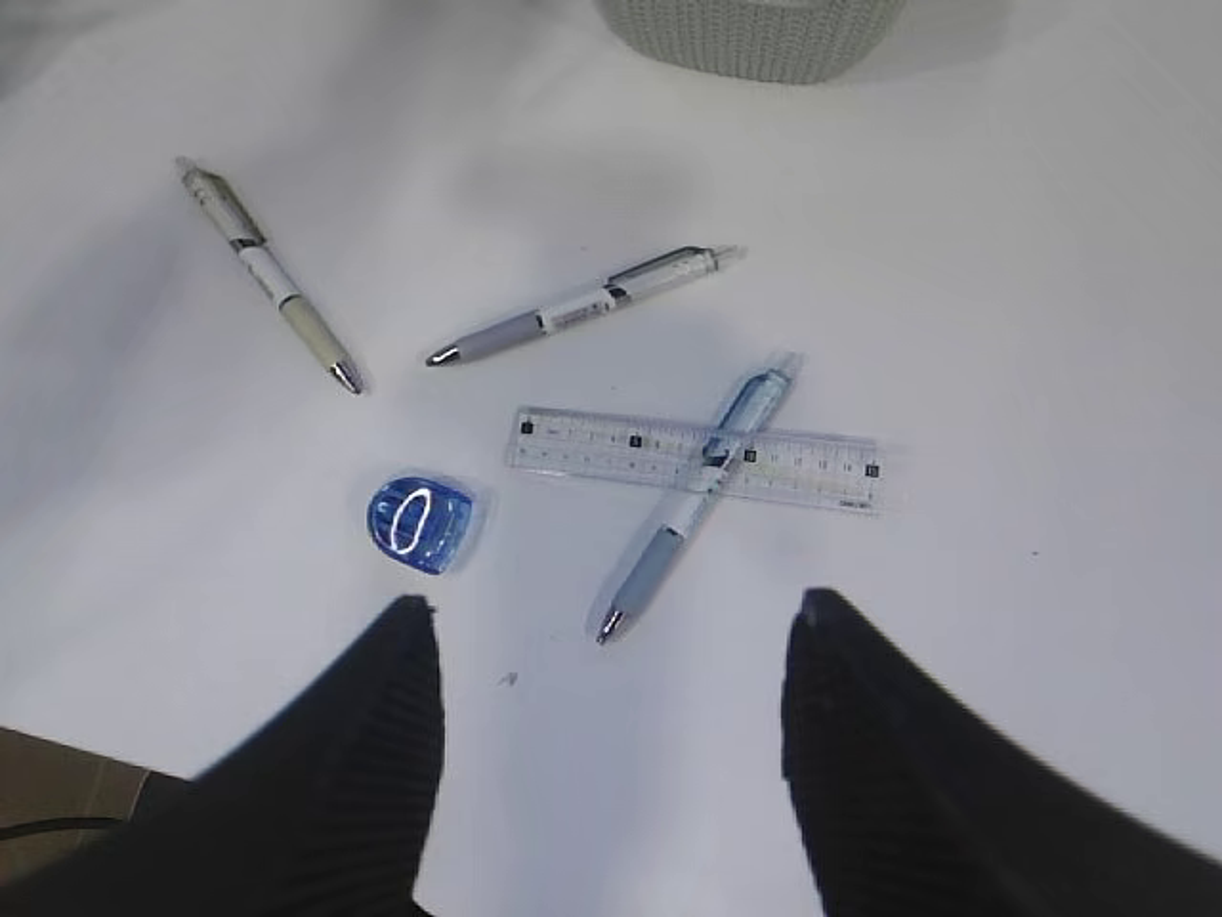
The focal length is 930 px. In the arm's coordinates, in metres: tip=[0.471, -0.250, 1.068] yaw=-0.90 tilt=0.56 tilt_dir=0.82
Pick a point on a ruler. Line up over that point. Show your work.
Ruler: pixel (808, 469)
Spot straight below the gripper: (655, 565)
Offset right in the image: about 0.065 m
Offset up in the image: about 0.040 m
Image right, in the arm's axes = (cos(yaw), sin(yaw)) = (cos(-0.90), sin(-0.90)) = (0.622, -0.783)
Image up, in the arm's axes = (-sin(yaw), cos(yaw)) = (0.783, 0.622)
Move = offset right * image right + offset up * image up = 0.065 * (0.622, -0.783) + 0.040 * (0.783, 0.622) = (0.072, -0.026) m
Target = tip + move = (0.471, -0.250) + (0.072, -0.026) = (0.543, -0.276) m
Length of the move = sqrt(0.072^2 + (-0.026)^2) = 0.077 m
Lined up already (within 0.02 m)? 0.077 >= 0.02, so no
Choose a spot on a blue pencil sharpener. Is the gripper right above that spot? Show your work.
Blue pencil sharpener: pixel (417, 516)
Spot straight below the gripper: (655, 565)
Offset right in the image: about -0.099 m
Offset up in the image: about 0.021 m
Image right, in the arm's axes = (cos(yaw), sin(yaw)) = (cos(-0.90), sin(-0.90)) = (0.622, -0.783)
Image up, in the arm's axes = (-sin(yaw), cos(yaw)) = (0.783, 0.622)
Move = offset right * image right + offset up * image up = -0.099 * (0.622, -0.783) + 0.021 * (0.783, 0.622) = (-0.045, 0.091) m
Target = tip + move = (0.471, -0.250) + (-0.045, 0.091) = (0.426, -0.159) m
Length of the move = sqrt((-0.045)^2 + 0.091^2) = 0.102 m
Lined up (within 0.02 m)? 0.102 >= 0.02, so no
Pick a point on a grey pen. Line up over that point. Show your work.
Grey pen: pixel (210, 190)
Spot straight below the gripper: (655, 565)
Offset right in the image: about -0.207 m
Offset up in the image: about 0.177 m
Image right, in the arm's axes = (cos(yaw), sin(yaw)) = (cos(-0.90), sin(-0.90)) = (0.622, -0.783)
Image up, in the arm's axes = (-sin(yaw), cos(yaw)) = (0.783, 0.622)
Move = offset right * image right + offset up * image up = -0.207 * (0.622, -0.783) + 0.177 * (0.783, 0.622) = (0.010, 0.272) m
Target = tip + move = (0.471, -0.250) + (0.010, 0.272) = (0.481, 0.022) m
Length of the move = sqrt(0.010^2 + 0.272^2) = 0.272 m
Lined up already (within 0.02 m)? 0.272 >= 0.02, so no
